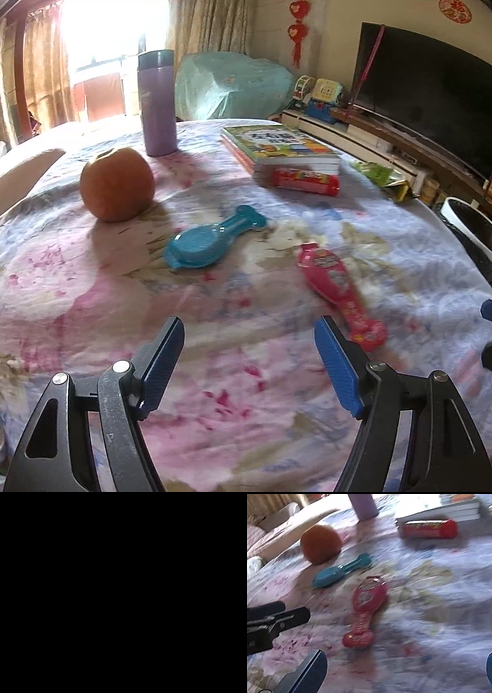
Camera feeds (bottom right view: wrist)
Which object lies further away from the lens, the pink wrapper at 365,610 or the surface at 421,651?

The farther one is the pink wrapper at 365,610.

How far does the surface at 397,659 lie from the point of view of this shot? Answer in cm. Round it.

17 centimeters from the camera.

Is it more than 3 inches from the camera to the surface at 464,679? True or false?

true

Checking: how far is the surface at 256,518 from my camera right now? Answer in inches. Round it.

Close to 86 inches.

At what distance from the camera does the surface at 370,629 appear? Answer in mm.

Around 206 millimeters.

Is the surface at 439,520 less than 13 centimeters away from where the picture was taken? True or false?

false

